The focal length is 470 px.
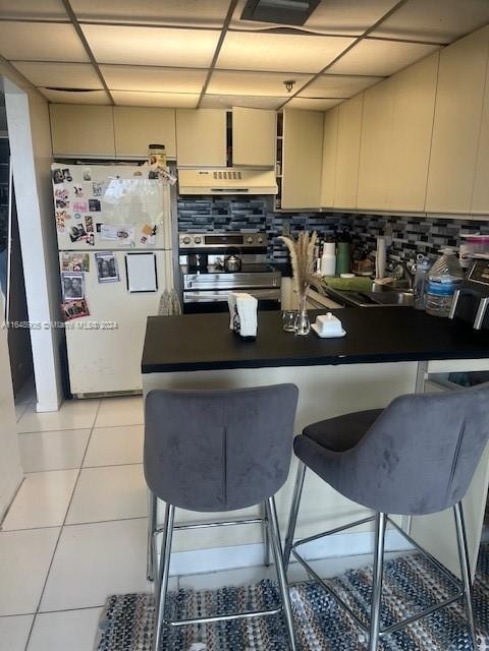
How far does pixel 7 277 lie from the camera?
133 inches

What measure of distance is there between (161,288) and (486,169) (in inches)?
86.9

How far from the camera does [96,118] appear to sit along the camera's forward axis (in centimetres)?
355

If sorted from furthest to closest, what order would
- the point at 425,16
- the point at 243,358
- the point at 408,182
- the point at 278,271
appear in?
the point at 278,271
the point at 408,182
the point at 425,16
the point at 243,358

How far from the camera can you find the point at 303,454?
150 cm

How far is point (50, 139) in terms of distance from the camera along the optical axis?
3.47 metres

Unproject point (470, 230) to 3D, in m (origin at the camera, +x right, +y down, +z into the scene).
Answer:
(1.25, -0.53, 2.61)

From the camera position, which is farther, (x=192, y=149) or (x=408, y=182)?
(x=192, y=149)

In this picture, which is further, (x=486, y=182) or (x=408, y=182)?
(x=408, y=182)

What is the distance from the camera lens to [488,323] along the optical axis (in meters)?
1.87

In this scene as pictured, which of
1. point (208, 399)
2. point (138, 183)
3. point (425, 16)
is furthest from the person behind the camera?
point (138, 183)

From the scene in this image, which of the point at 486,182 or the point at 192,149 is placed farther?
the point at 192,149

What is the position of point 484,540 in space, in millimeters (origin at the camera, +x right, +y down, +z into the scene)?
(1058, 950, 2082)

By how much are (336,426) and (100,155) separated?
2.95 m

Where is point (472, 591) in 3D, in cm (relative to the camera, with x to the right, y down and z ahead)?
(86, 100, 178)

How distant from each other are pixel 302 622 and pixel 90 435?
183 cm

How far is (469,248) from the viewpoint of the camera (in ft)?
7.70

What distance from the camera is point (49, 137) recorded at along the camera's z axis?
136 inches

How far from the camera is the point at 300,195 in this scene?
3842 millimetres

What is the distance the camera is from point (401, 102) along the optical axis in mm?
2641

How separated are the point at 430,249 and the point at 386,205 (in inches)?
17.2

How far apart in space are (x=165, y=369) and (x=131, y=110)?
2.79 metres

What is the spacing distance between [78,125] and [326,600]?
11.3 feet
